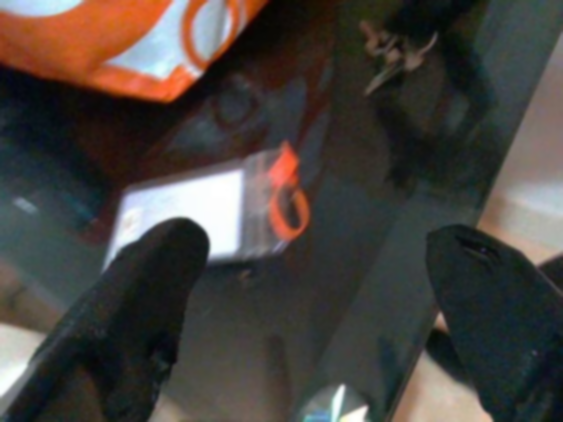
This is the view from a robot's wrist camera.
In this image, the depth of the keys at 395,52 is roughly 252 mm.
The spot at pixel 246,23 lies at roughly 281 mm from the camera.
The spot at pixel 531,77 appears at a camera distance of 225 mm.
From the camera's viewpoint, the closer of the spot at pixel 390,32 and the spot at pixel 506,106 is the spot at pixel 506,106.
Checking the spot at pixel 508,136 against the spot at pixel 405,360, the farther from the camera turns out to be the spot at pixel 508,136.
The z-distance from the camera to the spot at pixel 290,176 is 203 mm.
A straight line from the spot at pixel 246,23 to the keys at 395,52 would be 118 mm long.
